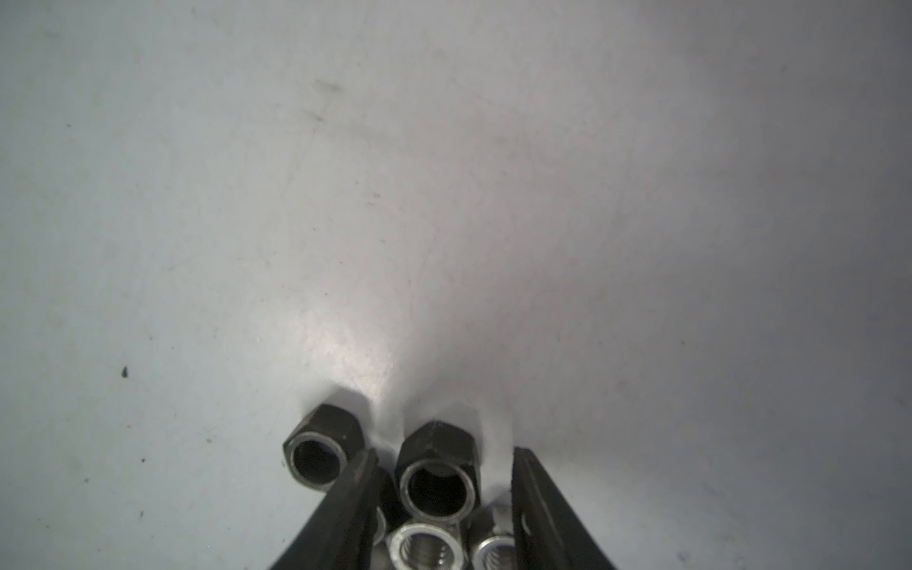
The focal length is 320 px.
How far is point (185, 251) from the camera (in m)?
0.09
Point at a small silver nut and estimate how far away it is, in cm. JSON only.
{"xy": [425, 547], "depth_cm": 10.3}
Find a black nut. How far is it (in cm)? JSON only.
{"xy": [324, 440], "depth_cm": 9.2}
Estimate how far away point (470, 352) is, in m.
0.09
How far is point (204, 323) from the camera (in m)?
0.10
